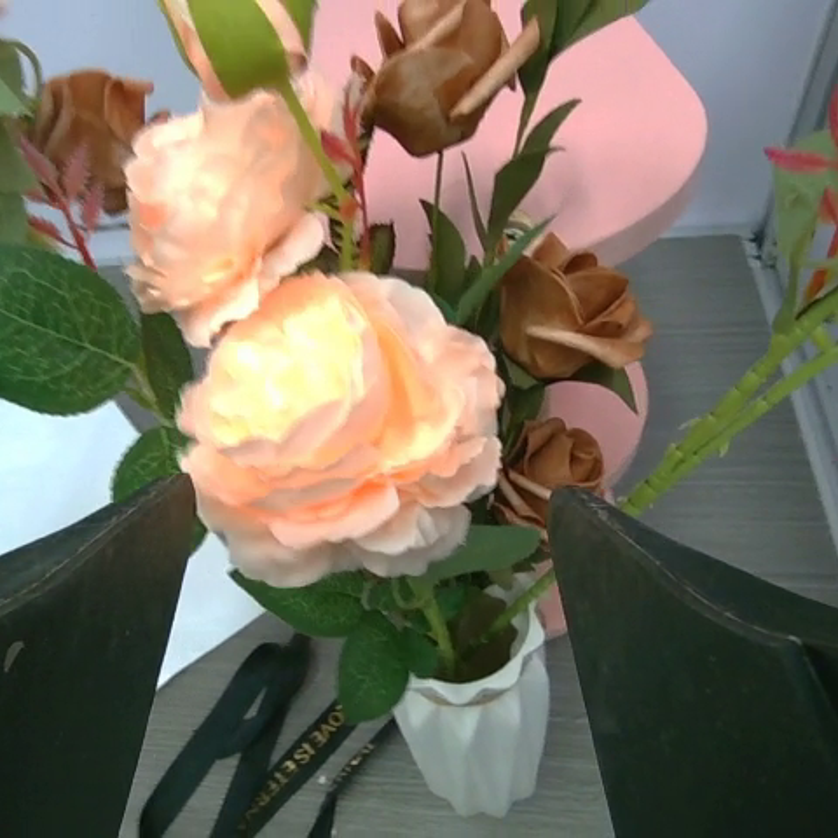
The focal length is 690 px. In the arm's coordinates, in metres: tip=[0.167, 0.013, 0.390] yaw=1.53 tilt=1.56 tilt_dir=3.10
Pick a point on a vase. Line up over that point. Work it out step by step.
Vase: pixel (475, 734)
Where the gripper would land: (366, 500)
Offset right in the image ≈ 0.010 m
Offset up in the image ≈ -0.001 m
Image right, in the arm's axes = (cos(yaw), sin(yaw)) = (cos(1.53), sin(1.53)) = (0.041, 0.999)
Image up, in the arm's axes = (-sin(yaw), cos(yaw)) = (-0.999, 0.041)
Move = offset right · image right + offset up · image up = 0.010 · (0.041, 0.999) + (-0.001) · (-0.999, 0.041) = (0.001, 0.010) m
New position = tip + move = (0.167, 0.013) + (0.001, 0.010) = (0.168, 0.023) m
Distance to move = √(0.001² + 0.010²) = 0.010 m
Lined up before the move (within 0.02 m)? 0.010 < 0.02, so yes
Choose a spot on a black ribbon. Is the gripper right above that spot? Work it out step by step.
Black ribbon: pixel (269, 676)
Where the gripper would land: (366, 500)
Offset right in the image ≈ -0.151 m
Offset up in the image ≈ 0.094 m (measured parallel to the ground, though from here the point appears below the landing spot)
Image right, in the arm's axes = (cos(yaw), sin(yaw)) = (cos(1.53), sin(1.53)) = (0.041, 0.999)
Image up, in the arm's axes = (-sin(yaw), cos(yaw)) = (-0.999, 0.041)
Move = offset right · image right + offset up · image up = -0.151 · (0.041, 0.999) + 0.094 · (-0.999, 0.041) = (-0.100, -0.147) m
New position = tip + move = (0.167, 0.013) + (-0.100, -0.147) = (0.067, -0.134) m
Distance to move = √((-0.100)² + (-0.147)²) = 0.178 m
Lined up (within 0.02 m)? 0.178 ≥ 0.02, so no
